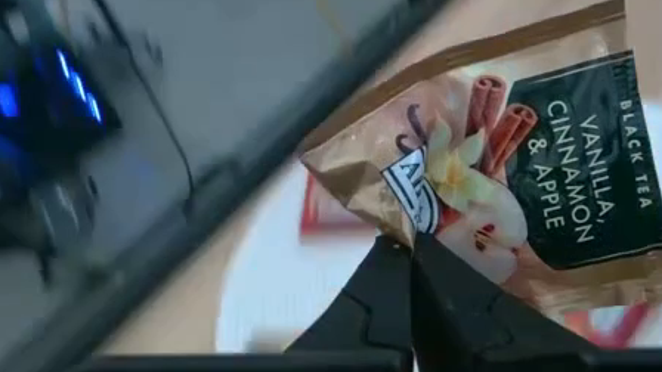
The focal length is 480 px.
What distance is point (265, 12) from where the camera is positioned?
3.03 metres

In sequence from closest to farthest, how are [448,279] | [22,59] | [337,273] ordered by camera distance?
[448,279] → [337,273] → [22,59]

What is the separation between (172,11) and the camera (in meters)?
3.40

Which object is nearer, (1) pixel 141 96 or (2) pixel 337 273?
(2) pixel 337 273

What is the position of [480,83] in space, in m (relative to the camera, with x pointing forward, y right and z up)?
(0.108, 0.035, 0.024)

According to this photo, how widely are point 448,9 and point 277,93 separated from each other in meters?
1.77

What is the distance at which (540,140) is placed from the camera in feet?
0.35

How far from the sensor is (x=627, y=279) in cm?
10.9

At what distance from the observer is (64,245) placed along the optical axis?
1.83 meters

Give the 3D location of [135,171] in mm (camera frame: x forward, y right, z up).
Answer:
(2108, -843, 63)

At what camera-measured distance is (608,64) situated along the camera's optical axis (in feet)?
0.34

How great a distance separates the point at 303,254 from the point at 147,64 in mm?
2811

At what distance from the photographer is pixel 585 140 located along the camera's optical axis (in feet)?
0.35

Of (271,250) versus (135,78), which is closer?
(271,250)

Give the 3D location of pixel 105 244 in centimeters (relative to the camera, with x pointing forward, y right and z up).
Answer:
(182.6, -83.4, -21.4)

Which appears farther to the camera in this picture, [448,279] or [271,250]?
[271,250]

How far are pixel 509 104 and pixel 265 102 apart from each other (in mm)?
2195

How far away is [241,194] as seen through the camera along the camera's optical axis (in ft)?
1.33

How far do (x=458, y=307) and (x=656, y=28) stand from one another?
484mm

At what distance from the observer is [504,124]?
10.8 cm

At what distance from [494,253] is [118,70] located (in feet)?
9.47

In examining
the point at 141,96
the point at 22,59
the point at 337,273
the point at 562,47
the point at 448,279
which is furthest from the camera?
the point at 141,96

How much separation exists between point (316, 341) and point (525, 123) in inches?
2.92
